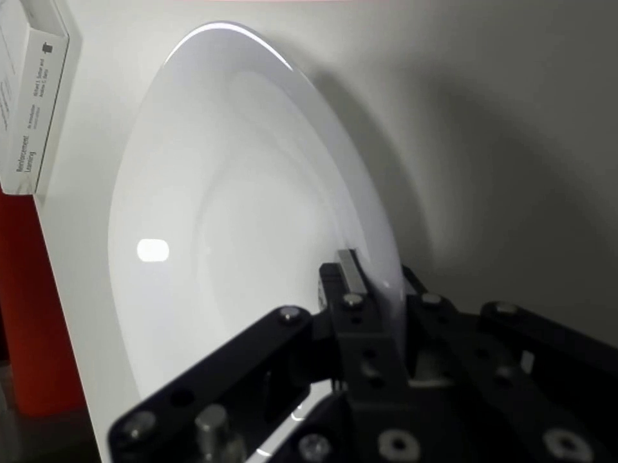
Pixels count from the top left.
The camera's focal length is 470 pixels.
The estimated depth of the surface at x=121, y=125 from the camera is three hundred sixty-four millimetres.
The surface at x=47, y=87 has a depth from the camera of four hundred sixty-eight millimetres.
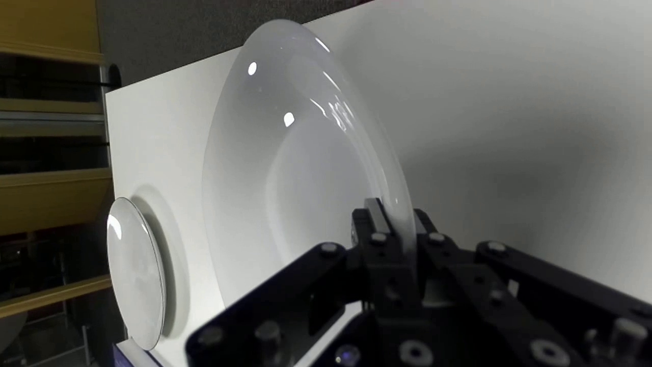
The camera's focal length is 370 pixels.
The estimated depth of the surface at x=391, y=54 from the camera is two hundred forty-four millimetres.
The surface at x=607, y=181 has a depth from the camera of one hundred seventy-four millimetres.
